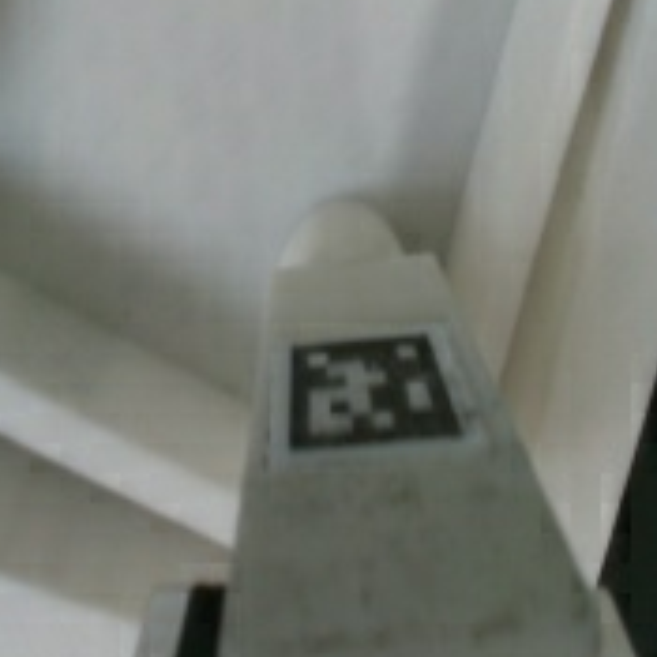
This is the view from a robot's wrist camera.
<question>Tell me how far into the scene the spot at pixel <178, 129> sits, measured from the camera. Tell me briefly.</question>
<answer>About 4.8 inches.</answer>
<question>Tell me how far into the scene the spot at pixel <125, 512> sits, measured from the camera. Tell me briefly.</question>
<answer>About 4.7 inches.</answer>
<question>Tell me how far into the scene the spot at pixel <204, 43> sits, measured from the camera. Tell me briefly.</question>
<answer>About 4.7 inches.</answer>
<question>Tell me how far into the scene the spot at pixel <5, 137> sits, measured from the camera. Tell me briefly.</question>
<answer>About 4.7 inches.</answer>
